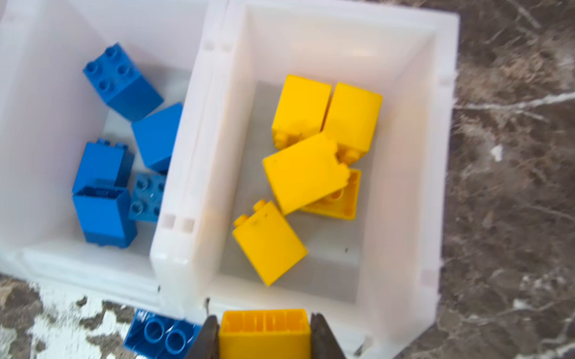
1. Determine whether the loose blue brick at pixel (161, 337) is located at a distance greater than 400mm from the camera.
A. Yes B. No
B. No
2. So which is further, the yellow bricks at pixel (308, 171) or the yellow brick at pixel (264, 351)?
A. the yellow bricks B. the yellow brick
A. the yellow bricks
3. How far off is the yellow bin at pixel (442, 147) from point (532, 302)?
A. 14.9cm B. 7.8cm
A. 14.9cm
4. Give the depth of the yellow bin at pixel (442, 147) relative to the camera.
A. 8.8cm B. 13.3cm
B. 13.3cm
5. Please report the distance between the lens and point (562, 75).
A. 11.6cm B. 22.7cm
B. 22.7cm
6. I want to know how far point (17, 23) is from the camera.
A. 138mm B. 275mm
A. 138mm
